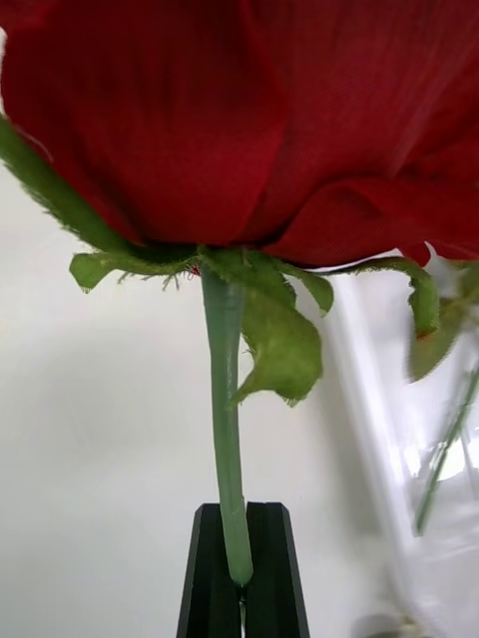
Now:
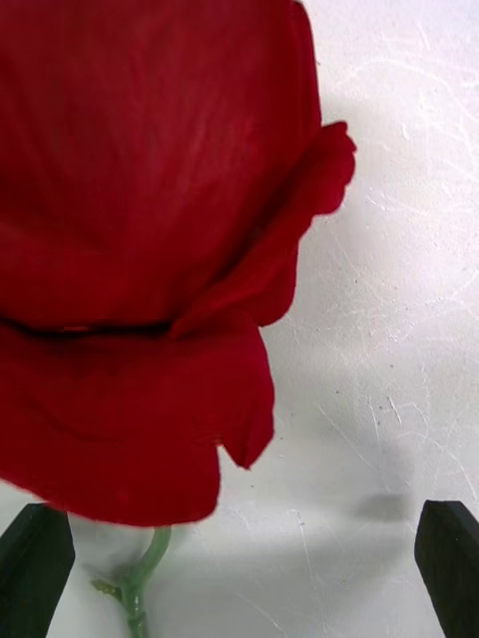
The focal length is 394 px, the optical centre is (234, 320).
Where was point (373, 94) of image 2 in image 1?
out of view
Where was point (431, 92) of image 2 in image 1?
out of view
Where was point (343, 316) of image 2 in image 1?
out of view
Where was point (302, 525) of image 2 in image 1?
out of view
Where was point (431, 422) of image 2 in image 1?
out of view
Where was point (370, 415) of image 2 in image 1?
out of view
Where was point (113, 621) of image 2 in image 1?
out of view
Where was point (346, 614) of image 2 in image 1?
out of view
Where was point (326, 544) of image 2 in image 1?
out of view
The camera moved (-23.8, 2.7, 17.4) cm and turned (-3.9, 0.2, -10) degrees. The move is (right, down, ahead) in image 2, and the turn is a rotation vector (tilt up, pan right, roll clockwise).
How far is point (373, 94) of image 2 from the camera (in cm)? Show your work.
In image 1: out of view, so can't triangulate
Depth ~ 9.0 cm
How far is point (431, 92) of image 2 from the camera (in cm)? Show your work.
In image 1: out of view, so can't triangulate
Depth ~ 9.0 cm
